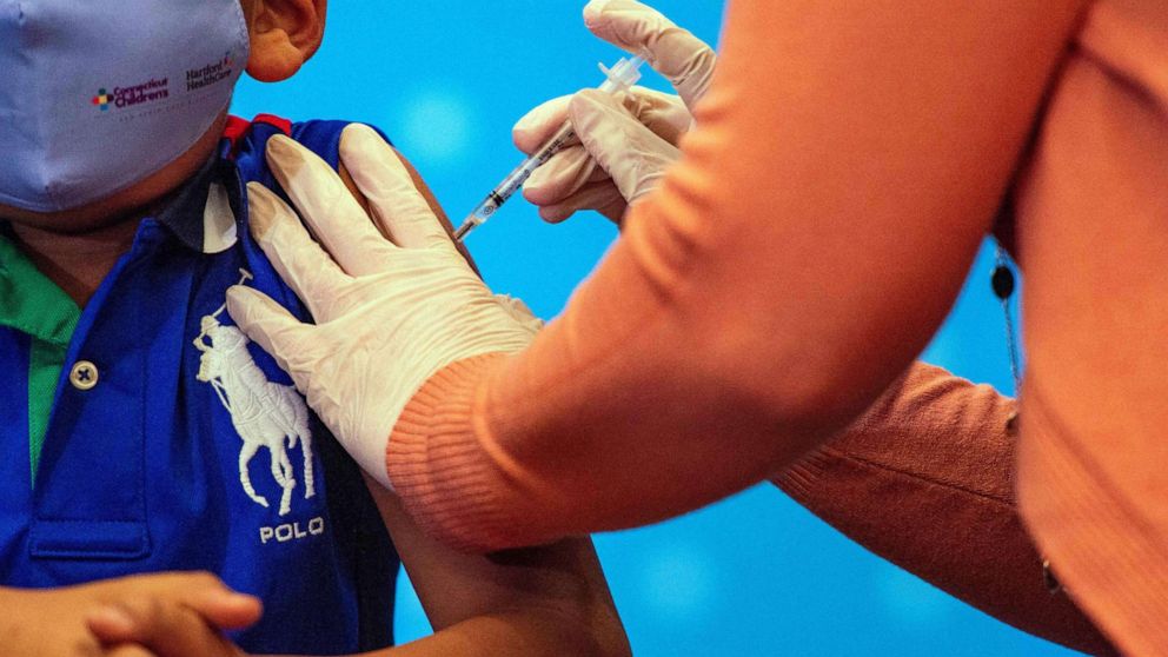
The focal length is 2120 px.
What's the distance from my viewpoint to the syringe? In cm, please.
100.0 cm

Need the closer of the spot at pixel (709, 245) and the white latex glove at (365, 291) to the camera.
The spot at pixel (709, 245)

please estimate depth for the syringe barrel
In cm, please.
101.1 cm

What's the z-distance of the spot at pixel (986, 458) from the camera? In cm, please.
95.3 cm

